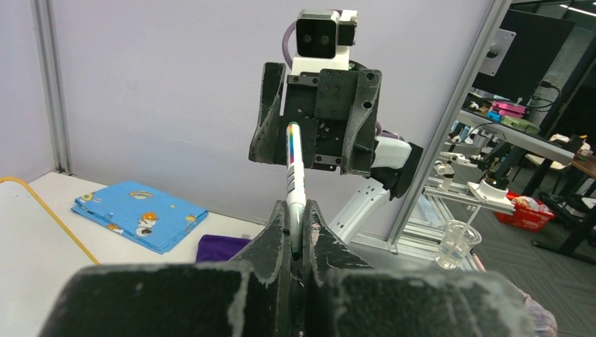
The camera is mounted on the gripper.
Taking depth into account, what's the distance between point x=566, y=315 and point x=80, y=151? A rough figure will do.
approx 2.86 metres
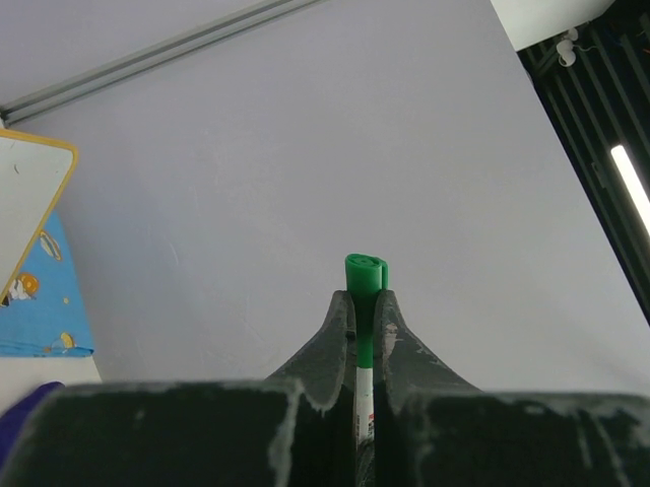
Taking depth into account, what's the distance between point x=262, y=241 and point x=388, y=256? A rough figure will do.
approx 0.23 metres
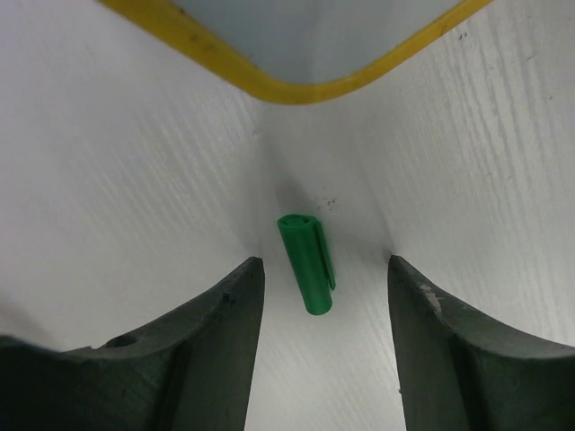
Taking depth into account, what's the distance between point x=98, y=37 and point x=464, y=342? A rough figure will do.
approx 0.13 metres
